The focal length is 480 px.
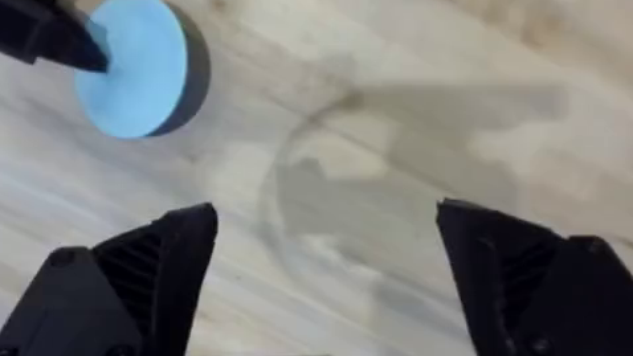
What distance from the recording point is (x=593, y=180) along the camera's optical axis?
0.40 m

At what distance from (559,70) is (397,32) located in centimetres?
13.4

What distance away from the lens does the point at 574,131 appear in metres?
0.39

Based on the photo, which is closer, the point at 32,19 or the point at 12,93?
the point at 32,19

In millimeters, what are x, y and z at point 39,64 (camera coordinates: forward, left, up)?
(411, 234, 96)

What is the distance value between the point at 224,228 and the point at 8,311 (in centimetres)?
22.0

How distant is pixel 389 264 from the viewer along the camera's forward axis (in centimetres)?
42.0

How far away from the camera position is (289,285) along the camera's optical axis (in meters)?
0.43

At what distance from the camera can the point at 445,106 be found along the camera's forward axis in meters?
0.40

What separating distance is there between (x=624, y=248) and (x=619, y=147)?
0.283ft

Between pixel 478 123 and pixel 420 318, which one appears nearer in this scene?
pixel 478 123

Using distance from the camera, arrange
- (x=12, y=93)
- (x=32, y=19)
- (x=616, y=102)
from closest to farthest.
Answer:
(x=32, y=19)
(x=616, y=102)
(x=12, y=93)

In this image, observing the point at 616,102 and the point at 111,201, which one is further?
the point at 111,201

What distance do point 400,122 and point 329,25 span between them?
98 mm

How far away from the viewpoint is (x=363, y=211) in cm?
41.4

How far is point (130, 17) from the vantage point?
383mm

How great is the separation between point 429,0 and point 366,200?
17.1 cm

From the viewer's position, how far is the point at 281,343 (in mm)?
437

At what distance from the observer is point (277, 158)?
412mm

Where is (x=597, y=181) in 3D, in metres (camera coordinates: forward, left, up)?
(0.399, -0.234, -0.003)

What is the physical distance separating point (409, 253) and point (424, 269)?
0.02m

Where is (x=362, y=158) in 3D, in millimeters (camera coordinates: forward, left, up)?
(407, -38, 17)

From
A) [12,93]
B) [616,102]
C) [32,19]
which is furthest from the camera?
[12,93]
